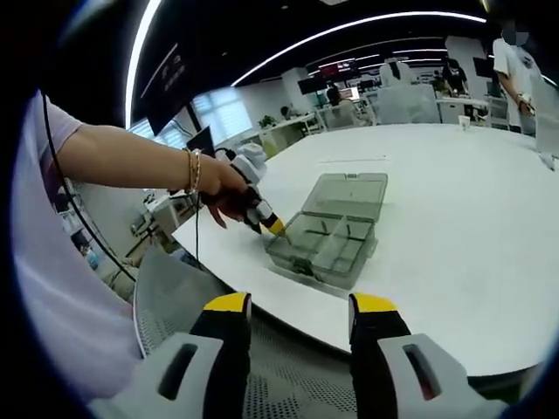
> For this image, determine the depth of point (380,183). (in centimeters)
33.4 centimeters from the camera.
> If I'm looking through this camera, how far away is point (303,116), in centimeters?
Estimated at 381.6 centimeters.
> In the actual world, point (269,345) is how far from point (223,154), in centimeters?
Estimated: 36.3 centimeters.
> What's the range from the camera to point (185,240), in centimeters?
I'd estimate 58.7 centimeters.
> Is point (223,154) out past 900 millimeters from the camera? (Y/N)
N
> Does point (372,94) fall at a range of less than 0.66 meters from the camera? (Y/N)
N
